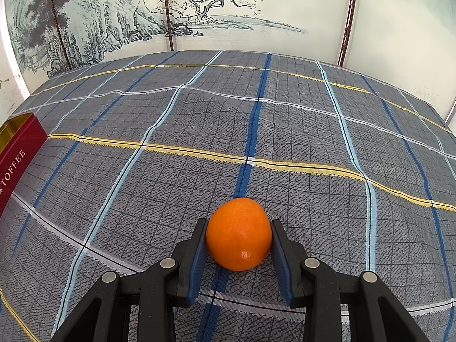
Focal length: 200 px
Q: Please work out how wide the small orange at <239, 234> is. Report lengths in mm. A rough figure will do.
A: 36 millimetres
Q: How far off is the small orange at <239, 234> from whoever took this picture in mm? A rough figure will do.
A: 93 millimetres
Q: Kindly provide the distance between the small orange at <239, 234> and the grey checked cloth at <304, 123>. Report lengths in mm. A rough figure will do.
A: 155 millimetres
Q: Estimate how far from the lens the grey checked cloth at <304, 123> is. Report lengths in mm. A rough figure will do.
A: 202 millimetres
